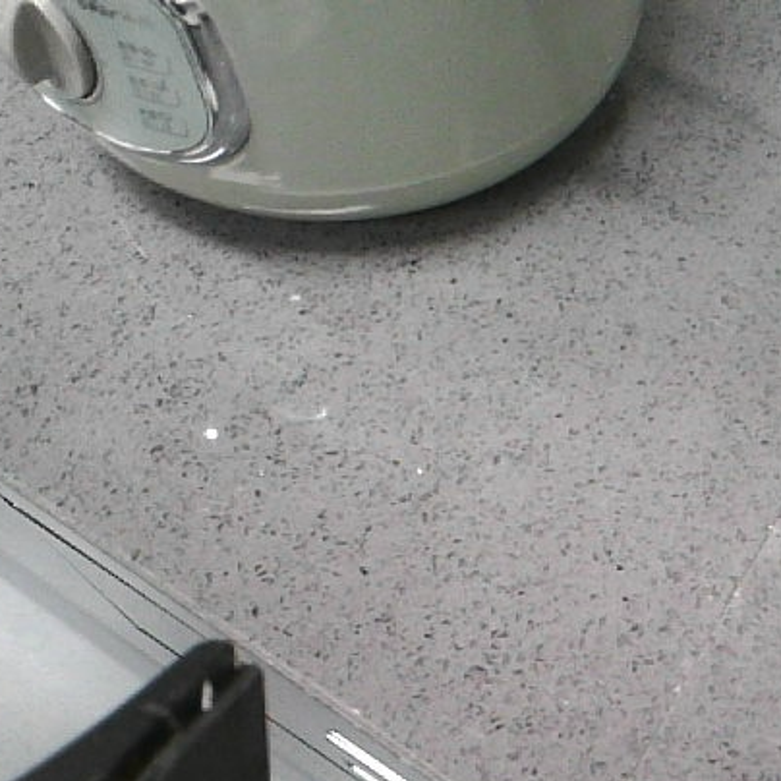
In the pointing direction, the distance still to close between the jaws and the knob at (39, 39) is 8.8 in.
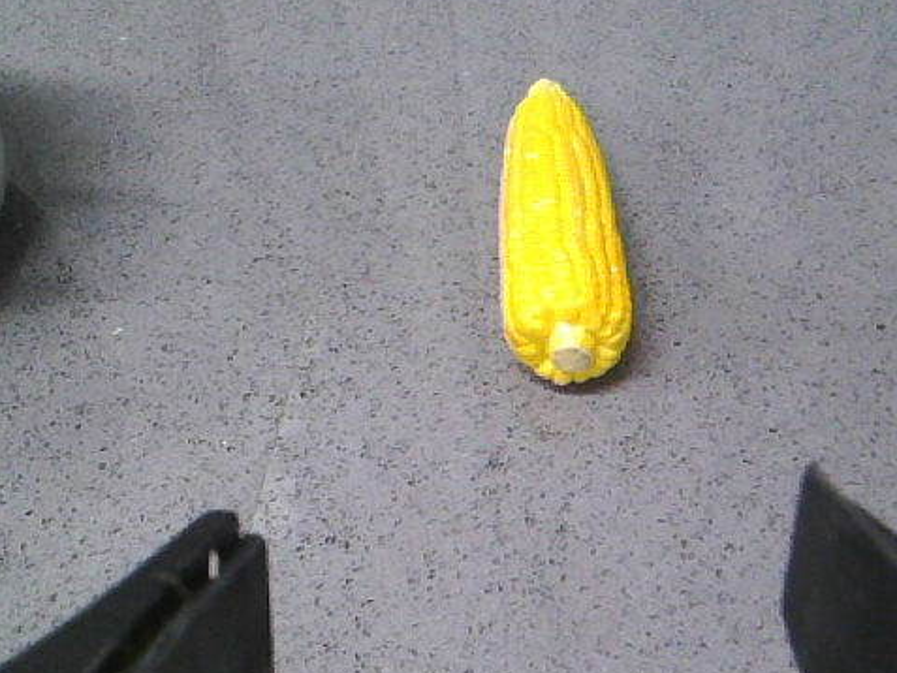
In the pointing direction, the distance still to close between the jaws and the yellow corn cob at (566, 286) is 8.8 in.
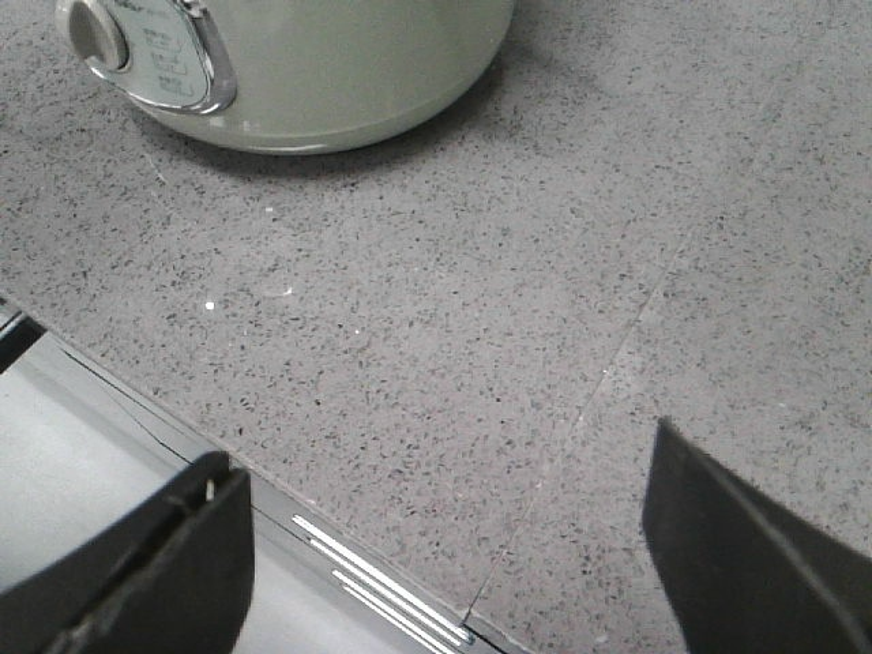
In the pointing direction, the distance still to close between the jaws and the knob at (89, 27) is 8.8 in.
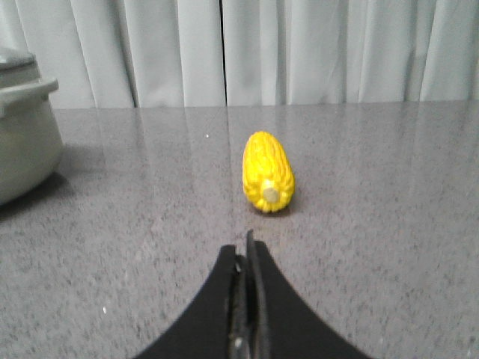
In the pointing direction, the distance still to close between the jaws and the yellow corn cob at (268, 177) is 8.7 in.
